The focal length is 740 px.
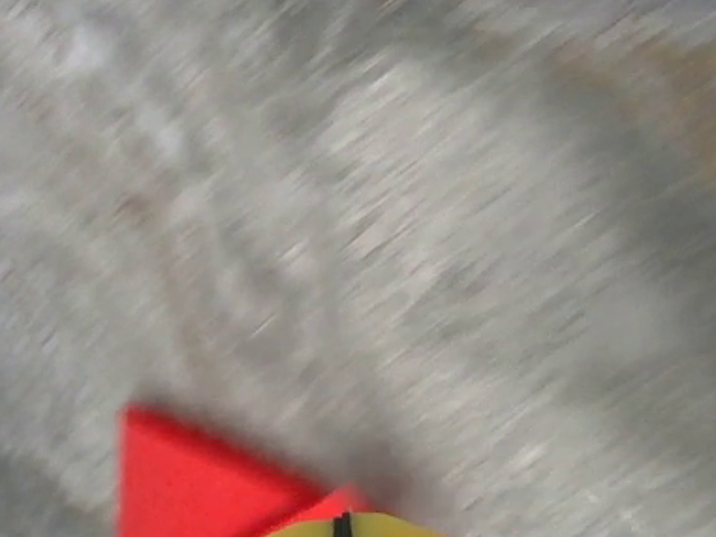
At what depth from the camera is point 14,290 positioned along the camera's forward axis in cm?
20.8

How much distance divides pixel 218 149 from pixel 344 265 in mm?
40

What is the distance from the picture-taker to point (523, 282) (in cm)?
11.6

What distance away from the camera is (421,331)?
128 mm

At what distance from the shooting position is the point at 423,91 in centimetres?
12.5

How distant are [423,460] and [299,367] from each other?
31mm

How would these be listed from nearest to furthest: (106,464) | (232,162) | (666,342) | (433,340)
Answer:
1. (666,342)
2. (433,340)
3. (232,162)
4. (106,464)

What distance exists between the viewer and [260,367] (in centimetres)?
15.2

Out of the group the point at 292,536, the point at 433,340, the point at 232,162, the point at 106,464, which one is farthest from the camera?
the point at 106,464

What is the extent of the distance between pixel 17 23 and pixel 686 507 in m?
0.20

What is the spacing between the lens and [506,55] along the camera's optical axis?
0.12 meters

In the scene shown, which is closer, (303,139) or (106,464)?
(303,139)

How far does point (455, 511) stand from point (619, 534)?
1.09 inches

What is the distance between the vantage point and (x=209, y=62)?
154mm

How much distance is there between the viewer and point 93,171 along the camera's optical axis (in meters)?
0.18

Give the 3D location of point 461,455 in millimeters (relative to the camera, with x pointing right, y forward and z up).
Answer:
(18, 125, -32)

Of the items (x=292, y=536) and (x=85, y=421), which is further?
(x=85, y=421)

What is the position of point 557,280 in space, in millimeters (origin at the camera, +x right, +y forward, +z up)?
(30, 113, -2)

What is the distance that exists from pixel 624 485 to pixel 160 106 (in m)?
0.12

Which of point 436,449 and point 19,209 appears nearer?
point 436,449

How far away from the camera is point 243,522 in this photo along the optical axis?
0.15 metres

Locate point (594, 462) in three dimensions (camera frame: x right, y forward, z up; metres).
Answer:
(0.036, 0.112, -0.029)

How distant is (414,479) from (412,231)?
0.04 metres
